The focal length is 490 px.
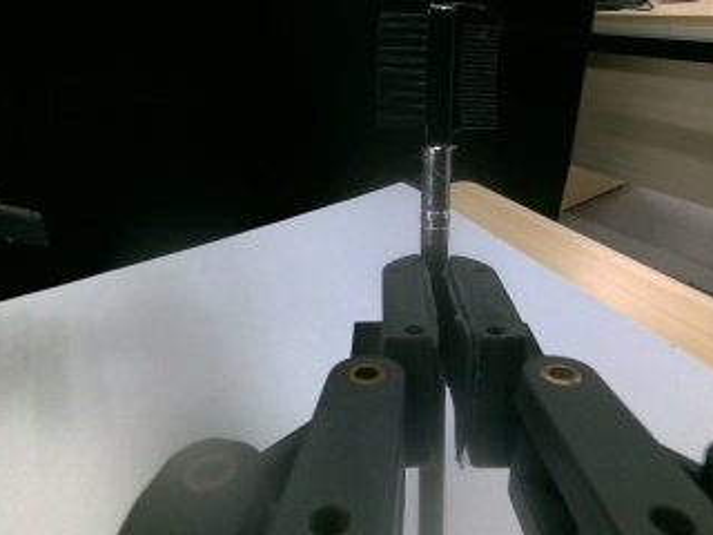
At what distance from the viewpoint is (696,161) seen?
125.1 centimetres

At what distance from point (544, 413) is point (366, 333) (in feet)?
0.13

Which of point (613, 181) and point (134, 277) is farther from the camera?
point (613, 181)

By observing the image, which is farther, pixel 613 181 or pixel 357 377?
pixel 613 181

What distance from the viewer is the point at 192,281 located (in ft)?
1.63

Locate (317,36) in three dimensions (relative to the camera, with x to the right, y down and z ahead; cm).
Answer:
(-6.4, -38.6, 81.3)

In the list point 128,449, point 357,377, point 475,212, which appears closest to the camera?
point 357,377

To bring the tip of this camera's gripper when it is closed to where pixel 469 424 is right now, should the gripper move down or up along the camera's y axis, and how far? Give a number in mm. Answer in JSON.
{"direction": "down", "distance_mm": 19}

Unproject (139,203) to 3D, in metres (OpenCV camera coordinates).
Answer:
(-0.344, -0.102, 0.796)

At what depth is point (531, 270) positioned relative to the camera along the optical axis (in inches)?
16.96

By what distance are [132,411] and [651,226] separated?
1785 mm

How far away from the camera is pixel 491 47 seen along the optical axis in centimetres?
8.6

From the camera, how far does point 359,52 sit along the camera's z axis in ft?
2.80

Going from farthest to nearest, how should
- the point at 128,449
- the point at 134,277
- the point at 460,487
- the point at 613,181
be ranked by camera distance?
the point at 613,181 > the point at 134,277 > the point at 128,449 > the point at 460,487

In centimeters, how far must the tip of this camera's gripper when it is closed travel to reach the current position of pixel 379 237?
41.1

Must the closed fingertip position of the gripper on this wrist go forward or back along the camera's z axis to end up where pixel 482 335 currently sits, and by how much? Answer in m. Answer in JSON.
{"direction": "back", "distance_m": 0.039}

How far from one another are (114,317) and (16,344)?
0.267 ft

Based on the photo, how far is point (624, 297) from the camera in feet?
1.35

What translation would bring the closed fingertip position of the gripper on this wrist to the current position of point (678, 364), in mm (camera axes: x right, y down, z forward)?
(203, 60, 203)

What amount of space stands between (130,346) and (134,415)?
8.6cm

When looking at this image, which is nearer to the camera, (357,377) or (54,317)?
(357,377)

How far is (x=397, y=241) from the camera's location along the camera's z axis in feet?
1.67

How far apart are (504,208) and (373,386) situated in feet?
1.82

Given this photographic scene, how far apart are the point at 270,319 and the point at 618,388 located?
275 millimetres

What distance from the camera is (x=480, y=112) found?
8.8 centimetres

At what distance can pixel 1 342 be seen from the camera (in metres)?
0.45

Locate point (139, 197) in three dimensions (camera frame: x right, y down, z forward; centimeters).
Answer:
(-34.2, -11.2, 79.1)
